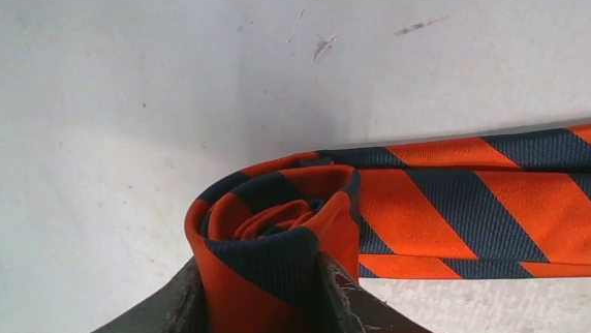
Check whether the fabric located at (574, 202) lies right of the TCP. yes
How far forward, along the gripper's axis, is the fabric located at (574, 202) from the tips of the jaws? 0.020 m
